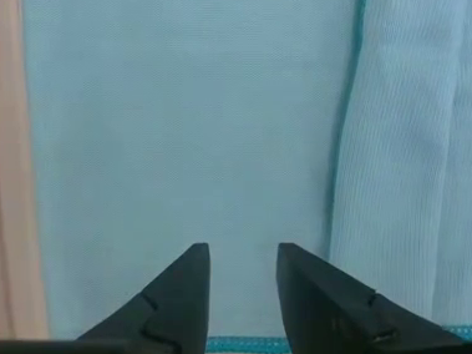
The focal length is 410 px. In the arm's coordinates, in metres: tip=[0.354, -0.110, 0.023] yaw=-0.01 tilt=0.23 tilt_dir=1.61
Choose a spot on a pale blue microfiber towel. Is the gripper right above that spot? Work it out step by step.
Pale blue microfiber towel: pixel (270, 97)
Where the gripper would land: (236, 228)
Offset right in the picture ≈ 0.011 m
Offset up in the picture ≈ 0.045 m
Picture right, in the arm's axes = (cos(yaw), sin(yaw)) = (cos(-0.01), sin(-0.01)) = (1.000, -0.010)
Picture up, in the arm's axes = (-sin(yaw), cos(yaw)) = (0.010, 1.000)
Move = offset right * picture right + offset up * picture up = 0.011 * (1.000, -0.010) + 0.045 * (0.010, 1.000) = (0.011, 0.045) m
New position = tip + move = (0.354, -0.110) + (0.011, 0.045) = (0.365, -0.065) m
Length of the move = sqrt(0.011^2 + 0.045^2) = 0.046 m
Lined up (within 0.02 m)? 0.046 >= 0.02, so no
